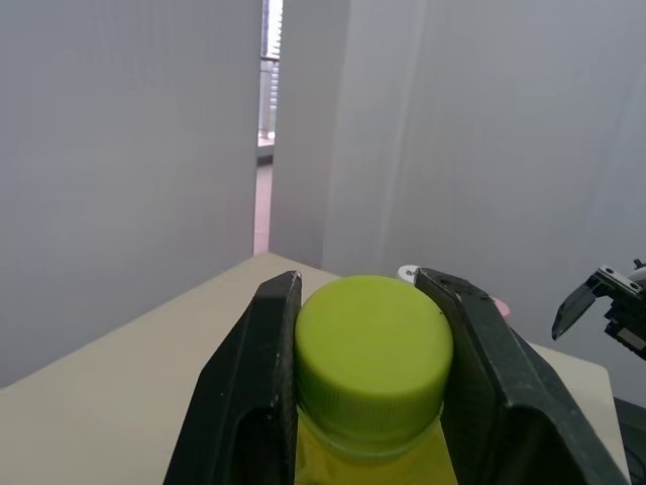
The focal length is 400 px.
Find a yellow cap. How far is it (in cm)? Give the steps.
Pixel: (375, 343)
Endpoints: (373, 276), (373, 443)
Apparent size = 443 − 276 = 167 px
Actual size ≈ 3.3 cm
Depth = focal length × actual size / apparent size = 400 × 3.3 / 167 = 7.9 cm
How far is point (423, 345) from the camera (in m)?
0.072
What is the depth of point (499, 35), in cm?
86.5
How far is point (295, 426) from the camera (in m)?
0.071
